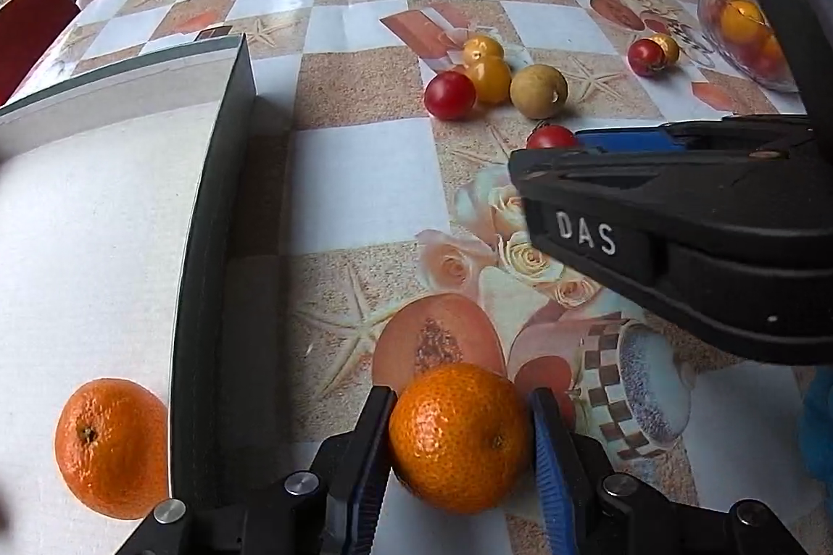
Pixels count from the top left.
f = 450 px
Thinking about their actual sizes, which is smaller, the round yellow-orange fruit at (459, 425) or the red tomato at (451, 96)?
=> The red tomato
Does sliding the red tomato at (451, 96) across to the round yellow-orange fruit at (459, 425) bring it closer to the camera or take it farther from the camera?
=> Closer
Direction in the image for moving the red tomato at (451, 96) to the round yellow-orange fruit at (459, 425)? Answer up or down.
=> Down
